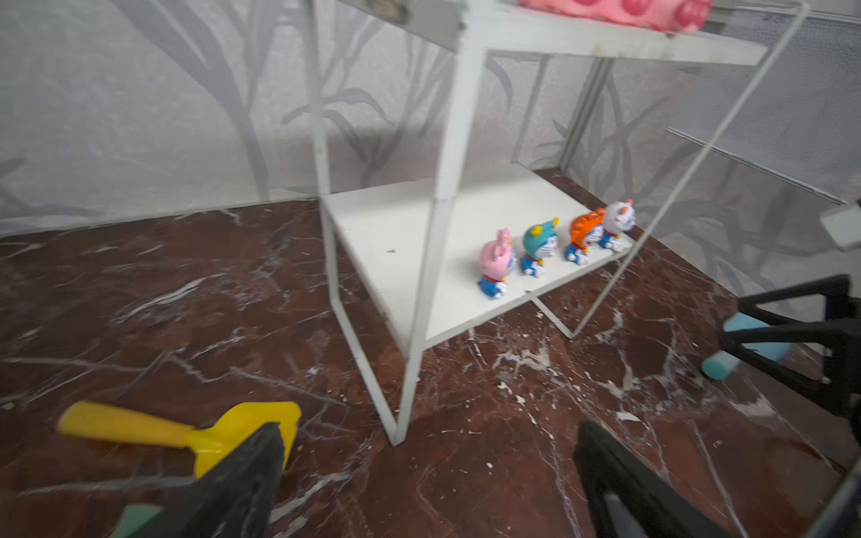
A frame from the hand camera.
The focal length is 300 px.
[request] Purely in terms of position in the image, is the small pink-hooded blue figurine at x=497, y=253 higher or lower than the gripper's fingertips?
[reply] The small pink-hooded blue figurine at x=497, y=253 is higher in the image.
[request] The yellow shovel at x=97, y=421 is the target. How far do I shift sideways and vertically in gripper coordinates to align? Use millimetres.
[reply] Move the gripper 295 mm left and 148 mm down.
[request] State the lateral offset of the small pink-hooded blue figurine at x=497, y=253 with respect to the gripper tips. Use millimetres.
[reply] Roughly 53 mm right.
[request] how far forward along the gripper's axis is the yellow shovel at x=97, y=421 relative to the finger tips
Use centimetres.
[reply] Estimated 13 cm.
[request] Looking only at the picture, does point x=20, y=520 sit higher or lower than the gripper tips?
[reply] Point x=20, y=520 is lower in the picture.
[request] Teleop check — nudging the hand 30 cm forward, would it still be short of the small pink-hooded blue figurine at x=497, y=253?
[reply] No
